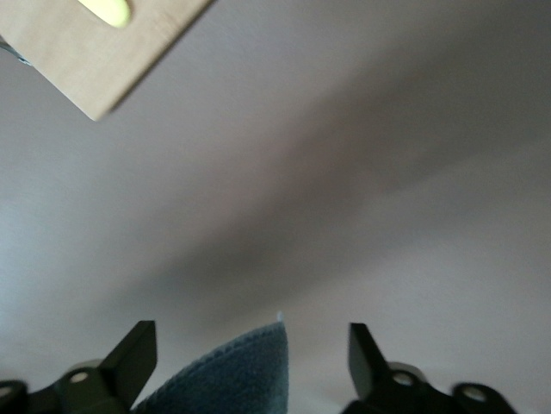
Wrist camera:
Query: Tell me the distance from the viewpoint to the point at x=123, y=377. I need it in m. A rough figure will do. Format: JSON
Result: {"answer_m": 0.12}
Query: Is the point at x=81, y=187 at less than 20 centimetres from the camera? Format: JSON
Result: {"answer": false}
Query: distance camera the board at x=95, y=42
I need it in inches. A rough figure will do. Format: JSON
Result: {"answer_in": 9}
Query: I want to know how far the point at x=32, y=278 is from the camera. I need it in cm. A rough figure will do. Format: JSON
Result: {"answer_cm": 43}
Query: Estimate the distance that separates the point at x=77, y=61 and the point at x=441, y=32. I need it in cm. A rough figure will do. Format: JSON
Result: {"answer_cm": 26}
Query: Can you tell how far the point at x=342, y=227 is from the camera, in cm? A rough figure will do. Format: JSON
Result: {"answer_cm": 32}
